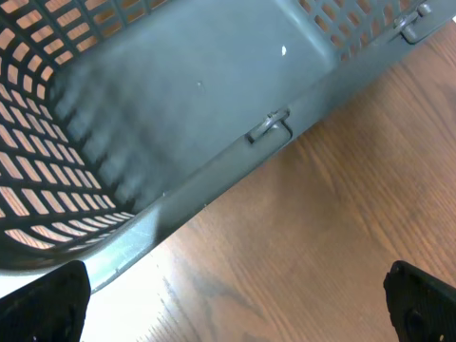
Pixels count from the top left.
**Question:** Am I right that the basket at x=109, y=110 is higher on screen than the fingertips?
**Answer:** Yes.

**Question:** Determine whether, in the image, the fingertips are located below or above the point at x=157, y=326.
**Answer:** In the image, the fingertips are above the point at x=157, y=326.

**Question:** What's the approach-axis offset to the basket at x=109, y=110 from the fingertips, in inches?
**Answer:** Depth-wise, along the approach, the basket at x=109, y=110 lies in front of the fingers by 12.9 inches.

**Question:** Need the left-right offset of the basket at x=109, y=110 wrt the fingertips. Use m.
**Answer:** With respect to the gripper tips, the lateral displacement of the basket at x=109, y=110 is 0.165 meters left.

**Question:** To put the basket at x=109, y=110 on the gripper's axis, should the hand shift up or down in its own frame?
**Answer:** In the gripper's own frame, the vertical direction toward the basket at x=109, y=110 is down.

